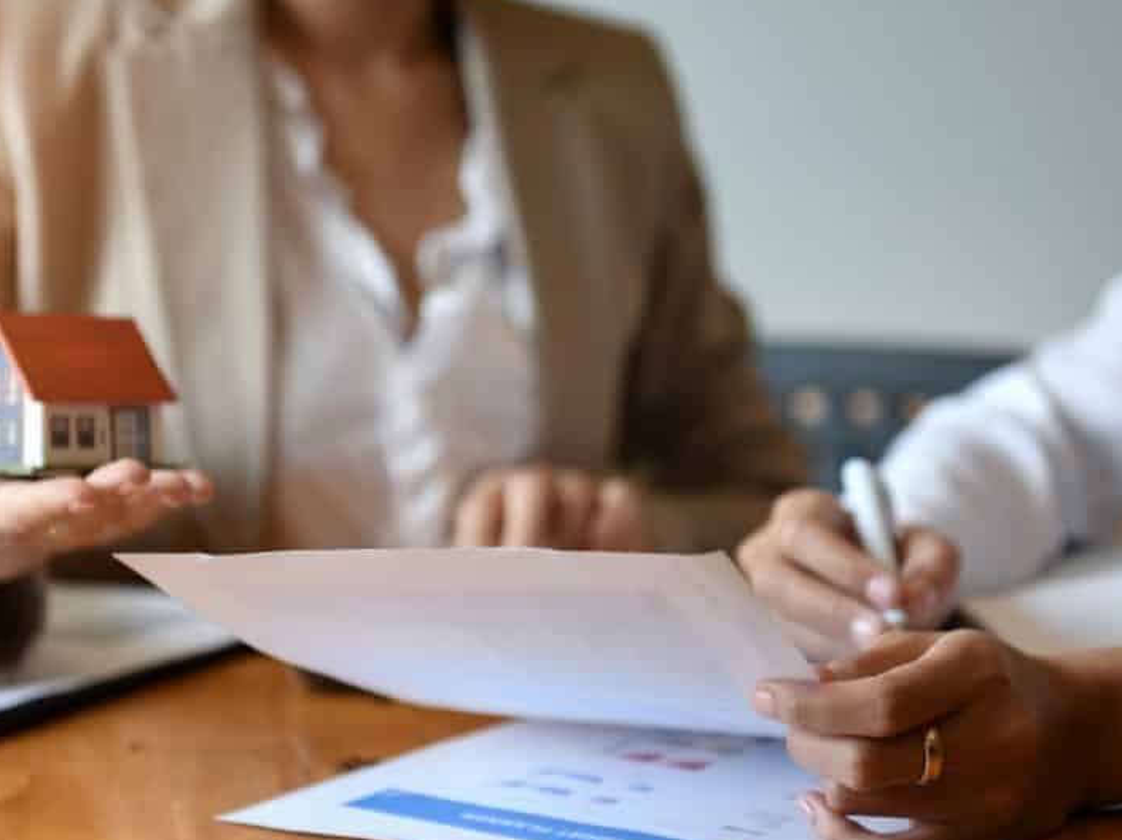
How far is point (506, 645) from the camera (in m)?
0.51
